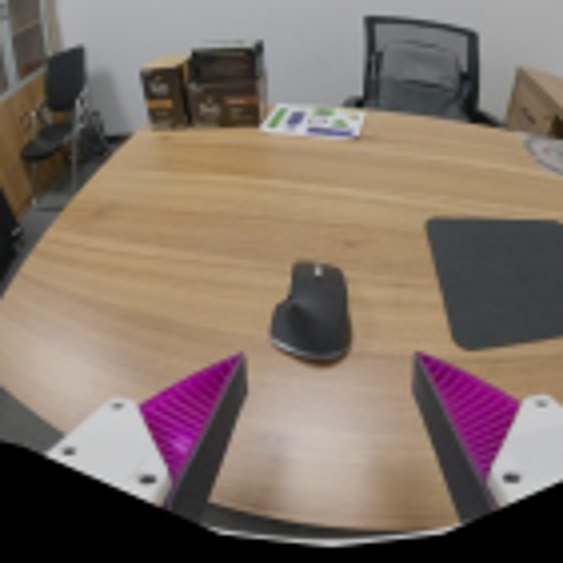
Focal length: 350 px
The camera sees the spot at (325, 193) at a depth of 20 in.
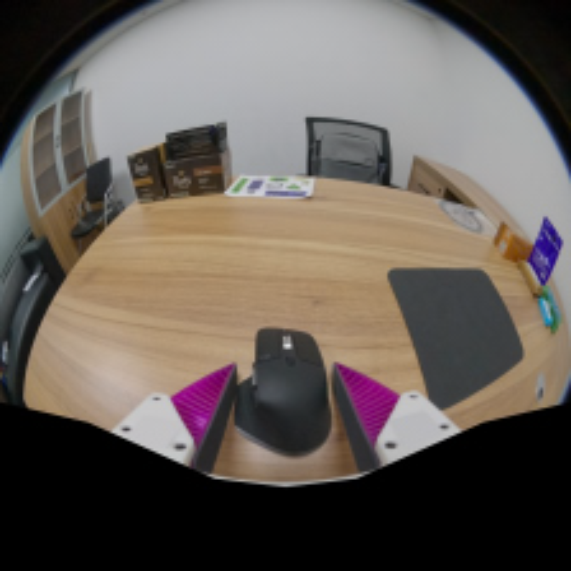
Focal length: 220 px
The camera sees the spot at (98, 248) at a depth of 14 in.
